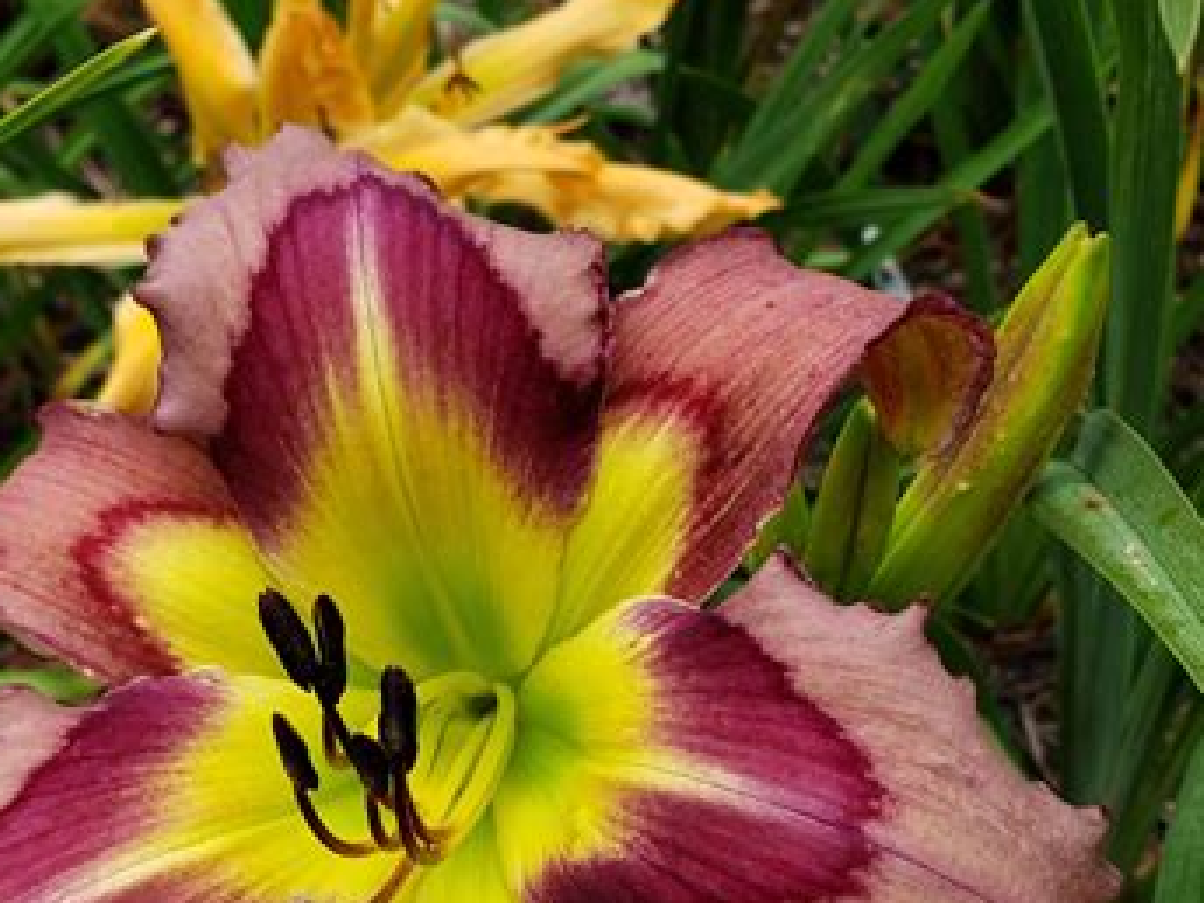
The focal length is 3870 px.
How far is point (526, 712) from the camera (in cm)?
40.3
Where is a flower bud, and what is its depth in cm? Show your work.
Position in the image: (1002, 428)
Endpoints: (904, 603), (1104, 239)
Span in pixels = sqrt((1104 - 904)**2 + (603 - 239)**2) = 415 px
Actual span ~ 4.1 cm
Depth = focal length * actual span / span in pixels = 3870 * 4.1 / 415 = 38.2 cm
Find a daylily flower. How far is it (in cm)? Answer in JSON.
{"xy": [442, 771], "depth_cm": 40.1}
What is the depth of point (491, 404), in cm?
39.4
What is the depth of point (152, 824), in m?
0.387
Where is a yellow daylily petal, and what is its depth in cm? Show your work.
Position in the image: (558, 180)
Endpoints: (348, 138), (775, 208)
Span in pixels = sqrt((775 - 348)**2 + (208 - 138)**2) = 433 px
Actual span ~ 6.3 cm
Depth = focal length * actual span / span in pixels = 3870 * 6.3 / 433 = 56.3 cm
